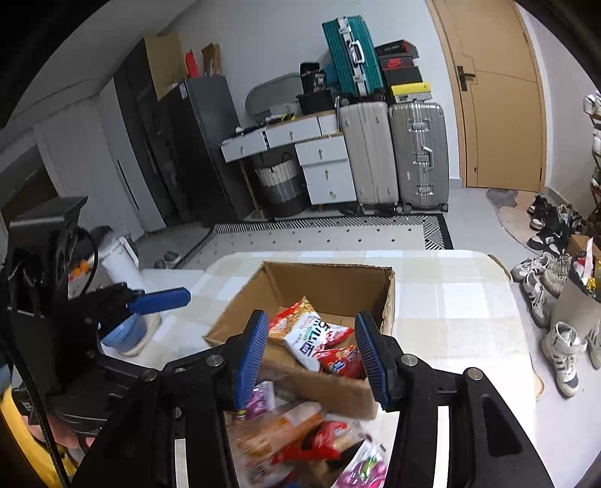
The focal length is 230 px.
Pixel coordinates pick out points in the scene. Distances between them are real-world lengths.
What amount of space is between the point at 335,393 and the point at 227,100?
2584 mm

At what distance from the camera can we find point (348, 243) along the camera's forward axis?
1.49 meters

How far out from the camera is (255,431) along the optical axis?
195 mm

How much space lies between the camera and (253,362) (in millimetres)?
84

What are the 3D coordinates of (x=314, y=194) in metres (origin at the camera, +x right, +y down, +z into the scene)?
(0.036, -0.526, 1.852)

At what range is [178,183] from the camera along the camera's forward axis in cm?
224.6

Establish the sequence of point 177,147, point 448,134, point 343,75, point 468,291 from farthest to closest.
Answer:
1. point 177,147
2. point 448,134
3. point 343,75
4. point 468,291

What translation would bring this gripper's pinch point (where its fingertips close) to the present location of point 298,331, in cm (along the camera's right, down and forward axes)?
(-1.6, 5.9, 16.0)

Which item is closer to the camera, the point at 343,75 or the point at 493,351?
the point at 493,351

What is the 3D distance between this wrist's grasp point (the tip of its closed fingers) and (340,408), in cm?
17.0

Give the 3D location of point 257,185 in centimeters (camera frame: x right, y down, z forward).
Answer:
(-49.8, -69.4, 208.3)

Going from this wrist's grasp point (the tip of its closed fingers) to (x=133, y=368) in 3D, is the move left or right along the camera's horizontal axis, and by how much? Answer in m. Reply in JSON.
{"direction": "left", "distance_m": 0.069}

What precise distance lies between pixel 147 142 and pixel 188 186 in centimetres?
93.5

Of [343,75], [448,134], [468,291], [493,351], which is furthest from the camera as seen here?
[448,134]

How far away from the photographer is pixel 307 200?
2.02m

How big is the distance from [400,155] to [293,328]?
5.013ft

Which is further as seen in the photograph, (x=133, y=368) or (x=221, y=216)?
(x=221, y=216)

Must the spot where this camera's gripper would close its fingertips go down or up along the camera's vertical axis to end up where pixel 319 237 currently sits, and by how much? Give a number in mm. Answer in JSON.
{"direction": "up", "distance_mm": 183}

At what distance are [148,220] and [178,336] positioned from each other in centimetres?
335.0

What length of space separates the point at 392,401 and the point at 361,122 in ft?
5.44

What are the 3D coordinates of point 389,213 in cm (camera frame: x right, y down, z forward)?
(60.2, -33.7, 164.5)

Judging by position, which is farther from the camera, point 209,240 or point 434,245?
point 209,240

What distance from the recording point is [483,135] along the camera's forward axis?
55.92 inches

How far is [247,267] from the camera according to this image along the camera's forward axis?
1.877ft

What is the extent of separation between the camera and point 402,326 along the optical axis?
1.087ft

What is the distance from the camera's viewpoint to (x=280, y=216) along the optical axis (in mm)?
2037

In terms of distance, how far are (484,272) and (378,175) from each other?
1.38 meters
